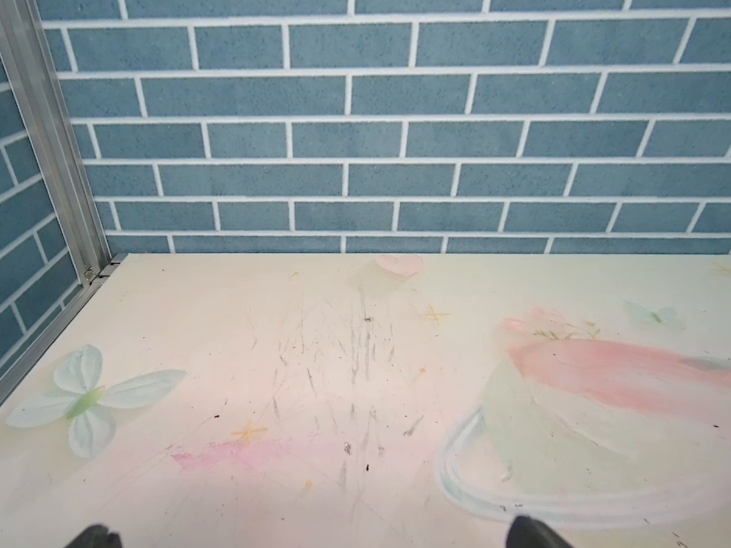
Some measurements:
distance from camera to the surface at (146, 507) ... 0.212 m
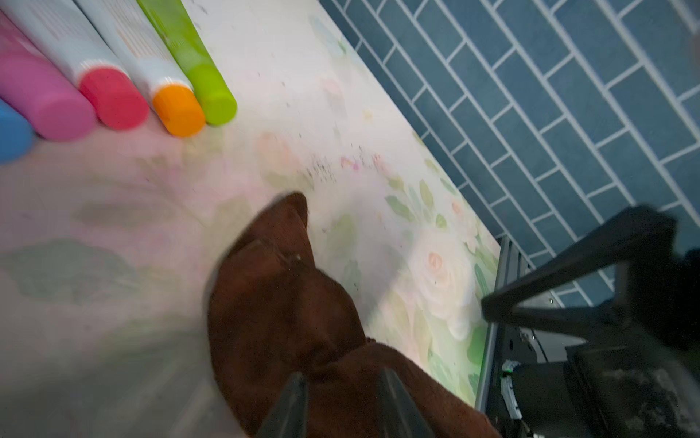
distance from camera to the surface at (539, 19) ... 0.355 m
